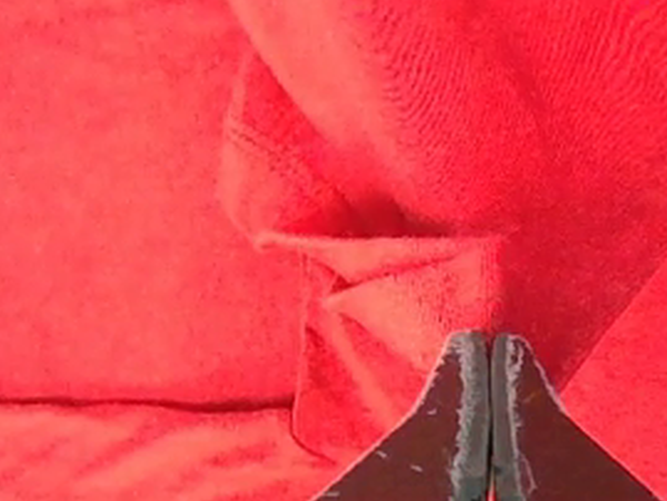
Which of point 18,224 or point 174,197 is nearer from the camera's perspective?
point 174,197

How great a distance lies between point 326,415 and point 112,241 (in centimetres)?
9.9

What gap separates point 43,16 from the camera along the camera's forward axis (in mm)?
353

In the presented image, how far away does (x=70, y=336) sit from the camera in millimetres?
364

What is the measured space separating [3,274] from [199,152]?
99 mm

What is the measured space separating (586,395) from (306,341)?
9.0 centimetres

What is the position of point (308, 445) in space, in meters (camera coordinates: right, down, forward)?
(-0.007, 0.060, 0.309)

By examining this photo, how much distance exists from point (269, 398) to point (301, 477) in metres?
0.028

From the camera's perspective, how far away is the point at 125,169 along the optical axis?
1.125 ft

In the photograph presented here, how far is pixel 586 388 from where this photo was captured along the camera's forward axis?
267 mm

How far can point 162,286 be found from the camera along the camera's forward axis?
13.41 inches

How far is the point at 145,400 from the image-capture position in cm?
35.2

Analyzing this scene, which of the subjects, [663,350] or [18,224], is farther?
[18,224]

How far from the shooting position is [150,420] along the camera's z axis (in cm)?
34.4

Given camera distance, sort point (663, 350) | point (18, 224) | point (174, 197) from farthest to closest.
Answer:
1. point (18, 224)
2. point (174, 197)
3. point (663, 350)

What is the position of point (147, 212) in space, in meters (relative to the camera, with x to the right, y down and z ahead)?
(-0.061, -0.013, 0.341)

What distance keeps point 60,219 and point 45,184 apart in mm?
13

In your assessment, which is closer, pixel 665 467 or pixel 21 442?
pixel 665 467

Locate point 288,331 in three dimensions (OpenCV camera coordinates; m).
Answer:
(-0.013, 0.026, 0.318)

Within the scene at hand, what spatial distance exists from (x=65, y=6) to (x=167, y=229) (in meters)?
0.084

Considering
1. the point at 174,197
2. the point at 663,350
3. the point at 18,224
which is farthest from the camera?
the point at 18,224

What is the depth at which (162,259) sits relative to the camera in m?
0.339

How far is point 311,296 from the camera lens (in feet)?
1.010
